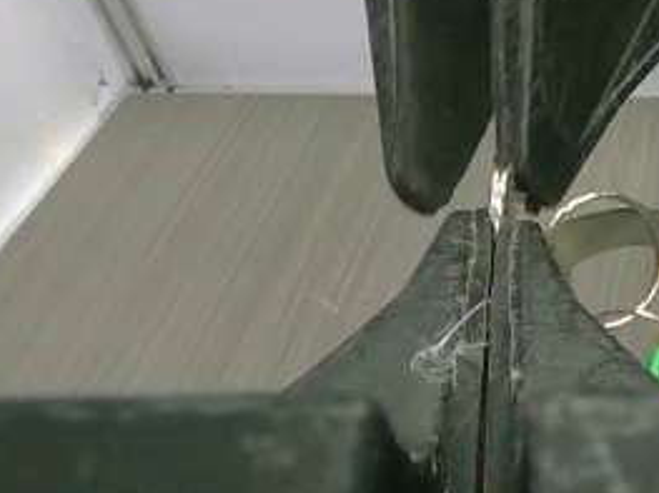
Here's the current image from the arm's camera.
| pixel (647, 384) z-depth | 3 inches |
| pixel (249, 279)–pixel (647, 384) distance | 27 inches |
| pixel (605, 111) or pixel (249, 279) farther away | Pixel (249, 279) |
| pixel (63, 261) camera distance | 33 inches |
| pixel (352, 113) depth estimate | 34 inches |
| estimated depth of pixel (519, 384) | 3 inches |
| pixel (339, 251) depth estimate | 30 inches |
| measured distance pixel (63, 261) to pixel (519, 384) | 31 inches |
